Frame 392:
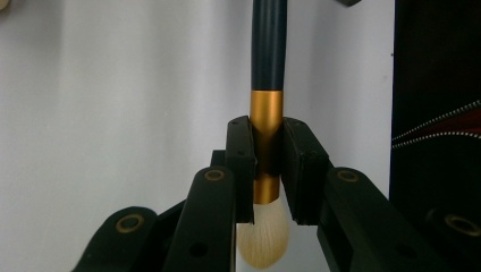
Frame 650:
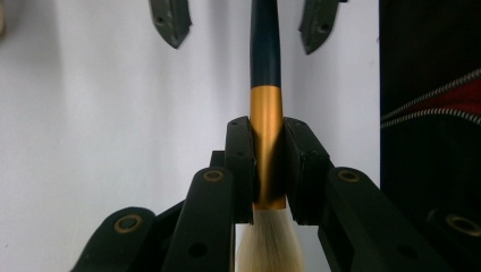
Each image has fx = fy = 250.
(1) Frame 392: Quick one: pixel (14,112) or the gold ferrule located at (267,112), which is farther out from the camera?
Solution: My answer is pixel (14,112).
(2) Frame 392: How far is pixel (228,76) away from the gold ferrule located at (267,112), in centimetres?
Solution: About 10.9 centimeters, straight-line.
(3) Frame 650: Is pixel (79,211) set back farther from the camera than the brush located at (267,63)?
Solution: Yes
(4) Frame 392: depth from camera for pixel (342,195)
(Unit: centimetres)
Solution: It's about 6.4 centimeters away.
